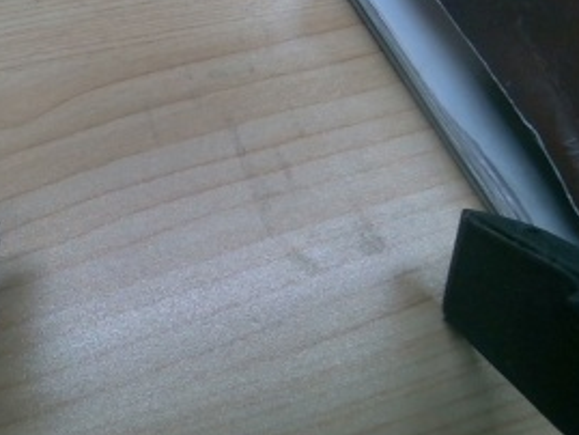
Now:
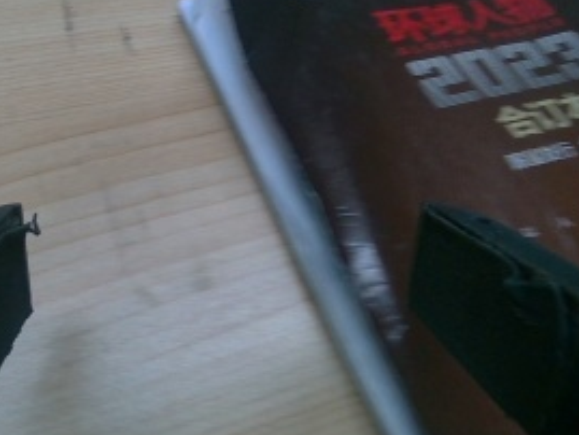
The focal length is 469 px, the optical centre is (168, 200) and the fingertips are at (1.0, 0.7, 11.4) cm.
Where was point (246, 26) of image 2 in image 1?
out of view
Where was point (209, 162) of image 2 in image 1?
[360, 93]
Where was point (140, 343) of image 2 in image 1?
[301, 322]
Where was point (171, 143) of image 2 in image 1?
[307, 70]
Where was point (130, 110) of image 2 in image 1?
[250, 33]
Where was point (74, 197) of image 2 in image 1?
[194, 137]
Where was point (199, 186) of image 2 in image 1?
[350, 122]
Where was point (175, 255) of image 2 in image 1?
[331, 208]
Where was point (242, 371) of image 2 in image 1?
[440, 358]
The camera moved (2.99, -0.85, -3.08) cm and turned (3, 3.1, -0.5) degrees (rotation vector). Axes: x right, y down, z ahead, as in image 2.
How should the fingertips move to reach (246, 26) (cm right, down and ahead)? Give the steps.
Match in image 1: out of view, so can't triangulate
Depth ~ 17.5 cm
Right of the camera = (x - centre x) * depth / focal length = (246 - 168) * 17.5 / 469 = 2.9 cm
Down from the camera = (y - centre y) * depth / focal length = (26 - 200) * 17.5 / 469 = -6.5 cm
From the fingertips = (right, down, depth) - fingertips = (2.9, -6.5, 17.5) - (1.0, 0.7, 11.4) = (1.9, -7.2, 6.1) cm
Between the fingers? no
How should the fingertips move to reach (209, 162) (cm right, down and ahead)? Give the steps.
Match in image 1: (360, 93)
Lens distortion: small
Without the rotation = (360, 93) rotated by (-3, -3.1, 0.5) degrees = (330, 122)
Shift in x = 330 - 209 = 121 px
Pixels from centre = 330 - 168 = 162 px
Depth = (focal length * move right - pixels from centre * move ahead) / shift = (469 * 2.99 - 162 * (-3.08)) / 121 = (1402.31 - (-498.96)) / 121 = 1901.27 / 121 = 15.7 cm
Right of the camera = (x - centre x) * depth / focal length = (209 - 168) * 15.7 / 469 = 1.4 cm
Down from the camera = (y - centre y) * depth / focal length = (162 - 200) * 15.7 / 469 = -1.3 cm
From the fingertips = (right, down, depth) - fingertips = (1.4, -1.3, 15.7) - (1.0, 0.7, 11.4) = (0.4, -2.0, 4.3) cm
Between the fingers? no
